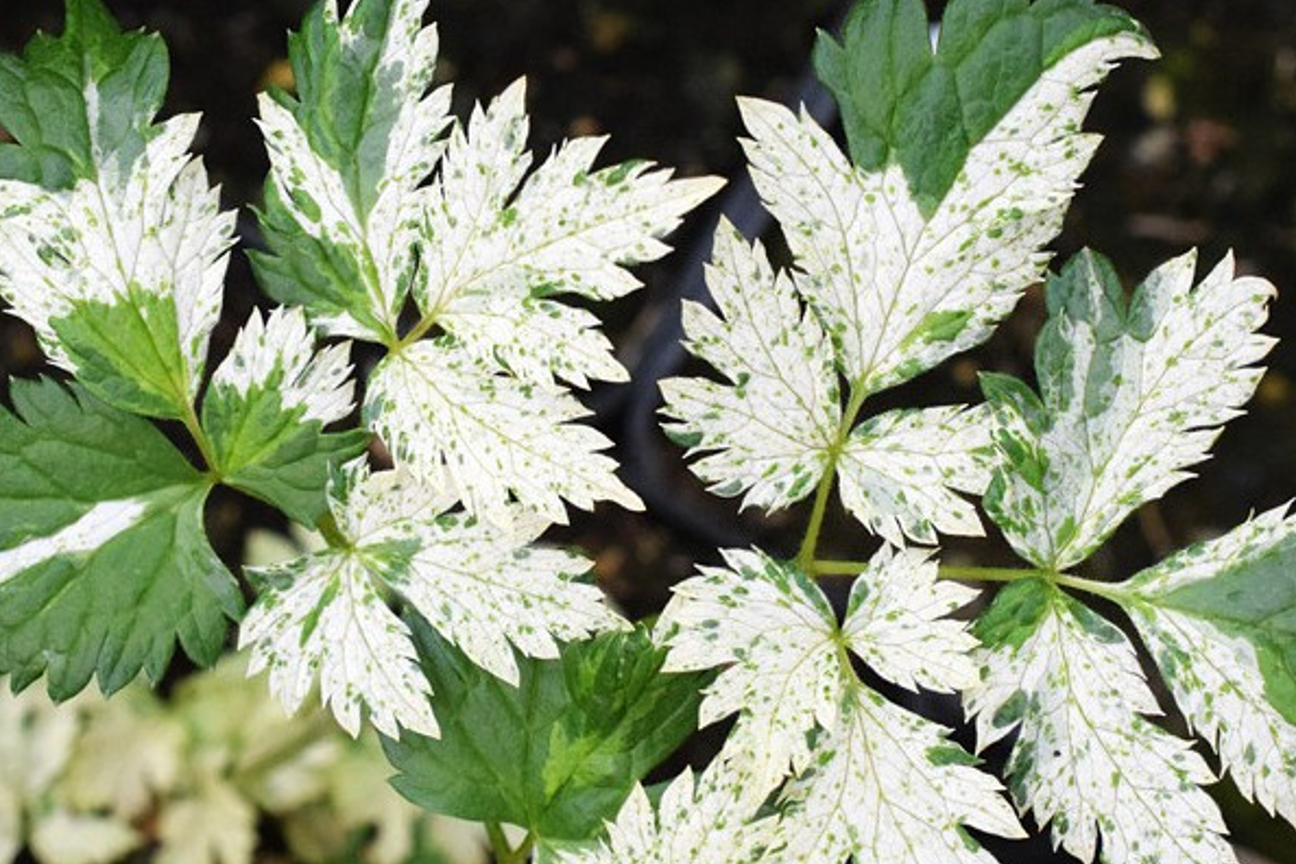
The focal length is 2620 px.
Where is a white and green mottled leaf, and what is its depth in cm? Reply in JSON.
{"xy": [941, 249], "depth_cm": 23.9}
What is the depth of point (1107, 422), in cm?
24.2
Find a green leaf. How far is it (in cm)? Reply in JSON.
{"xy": [40, 529], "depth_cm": 24.6}
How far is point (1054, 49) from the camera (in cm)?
23.5
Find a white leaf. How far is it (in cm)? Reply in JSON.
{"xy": [1100, 753], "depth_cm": 24.0}
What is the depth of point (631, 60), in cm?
38.4
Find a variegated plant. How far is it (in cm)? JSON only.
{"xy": [721, 710], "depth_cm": 23.4}
